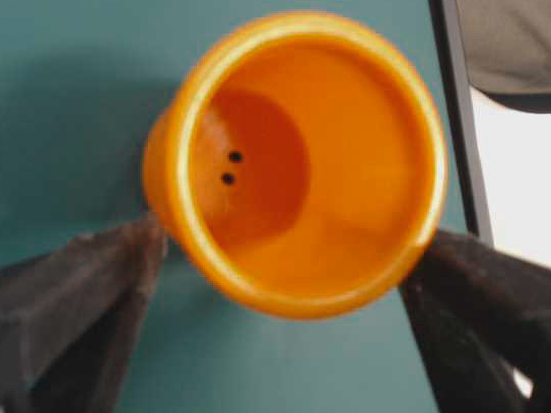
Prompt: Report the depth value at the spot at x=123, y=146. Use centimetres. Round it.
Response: Close to 18 cm.

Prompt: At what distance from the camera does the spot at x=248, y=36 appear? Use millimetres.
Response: 113 mm.

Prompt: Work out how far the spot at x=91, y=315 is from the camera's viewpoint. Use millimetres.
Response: The camera is 118 mm from the spot at x=91, y=315.

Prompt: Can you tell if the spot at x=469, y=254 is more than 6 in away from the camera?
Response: No

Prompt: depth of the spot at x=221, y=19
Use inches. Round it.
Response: Maybe 7 in.

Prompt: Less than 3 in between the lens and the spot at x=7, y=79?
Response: No

